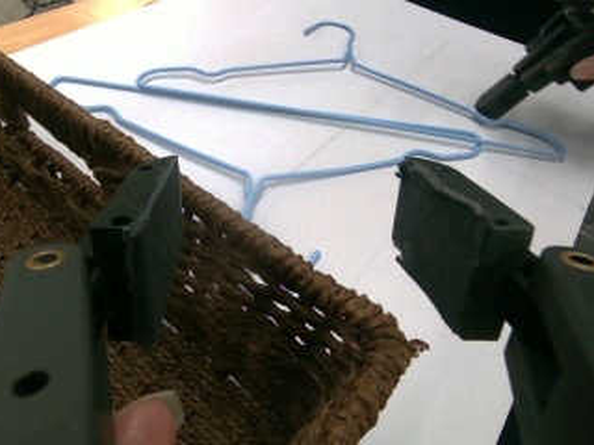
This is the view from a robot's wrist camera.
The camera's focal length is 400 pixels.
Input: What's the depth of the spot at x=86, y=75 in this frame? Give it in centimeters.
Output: 36.6 cm
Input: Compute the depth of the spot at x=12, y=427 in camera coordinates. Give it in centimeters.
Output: 4.4 cm
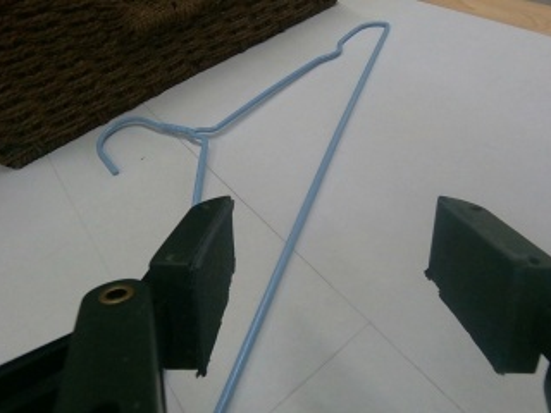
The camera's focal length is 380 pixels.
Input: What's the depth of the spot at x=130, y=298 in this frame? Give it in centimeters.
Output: 6.7 cm
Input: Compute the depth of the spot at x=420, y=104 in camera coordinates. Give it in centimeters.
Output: 28.0 cm
